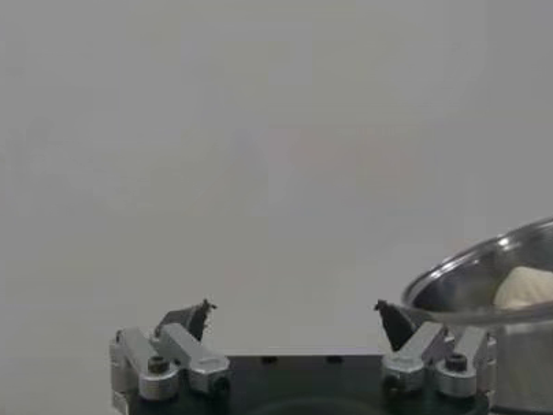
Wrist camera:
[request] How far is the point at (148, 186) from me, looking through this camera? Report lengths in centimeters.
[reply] About 64.8 cm from the camera.
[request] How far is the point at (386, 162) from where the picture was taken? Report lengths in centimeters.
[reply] I'd estimate 63.9 cm.
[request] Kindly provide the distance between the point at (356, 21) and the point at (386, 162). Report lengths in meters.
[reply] They're about 0.203 m apart.
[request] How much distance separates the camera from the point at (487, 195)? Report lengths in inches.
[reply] Roughly 25.1 in.
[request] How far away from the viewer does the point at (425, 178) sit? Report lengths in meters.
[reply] The point at (425, 178) sits about 0.638 m away.
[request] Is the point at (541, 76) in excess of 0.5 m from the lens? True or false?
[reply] true
